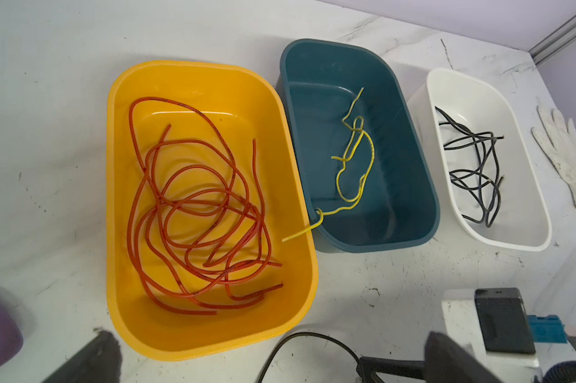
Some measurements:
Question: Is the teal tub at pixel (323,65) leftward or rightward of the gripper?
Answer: Right.

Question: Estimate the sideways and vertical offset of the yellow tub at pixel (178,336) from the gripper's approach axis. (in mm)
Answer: Left by 75 mm and down by 125 mm.

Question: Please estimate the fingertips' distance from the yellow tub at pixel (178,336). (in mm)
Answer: 179 mm.

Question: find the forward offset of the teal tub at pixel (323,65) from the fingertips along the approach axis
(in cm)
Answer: 37.8 cm.

